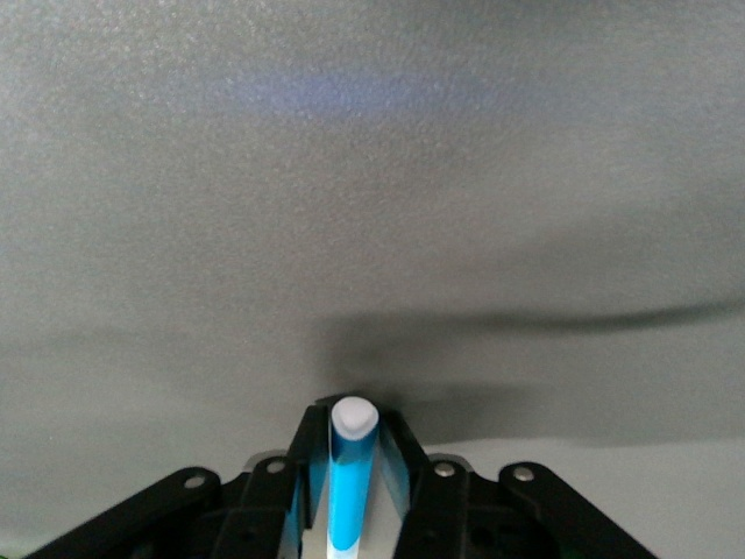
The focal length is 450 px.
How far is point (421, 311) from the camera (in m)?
0.118
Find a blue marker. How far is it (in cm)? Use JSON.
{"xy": [353, 414], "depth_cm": 13.9}
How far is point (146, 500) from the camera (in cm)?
10.3
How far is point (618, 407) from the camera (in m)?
0.127
